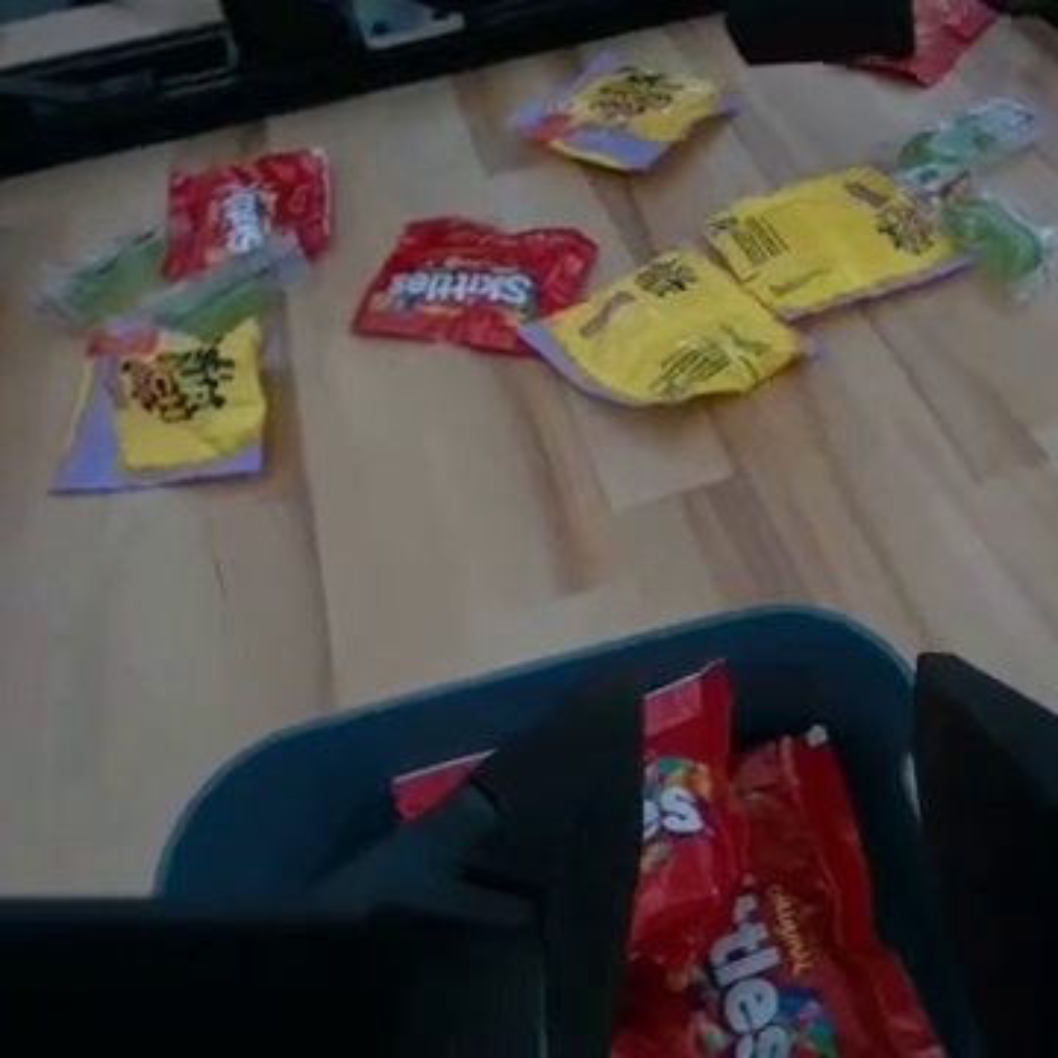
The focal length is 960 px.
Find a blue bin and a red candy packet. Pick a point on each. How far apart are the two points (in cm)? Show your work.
Blue bin: pixel (283, 812), depth: about 20.5 cm
Red candy packet: pixel (471, 277), depth: about 36.7 cm
Gap across the image: about 15.8 cm
Depth gap = 36.7 - 20.5 = 16.2 cm
Total distance = sqrt(gap across the image^2 + depth gap^2) = sqrt(15.8^2 + 16.2^2) = 22.6 cm
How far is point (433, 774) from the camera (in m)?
0.209
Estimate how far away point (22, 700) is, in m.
0.277
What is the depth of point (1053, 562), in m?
0.281
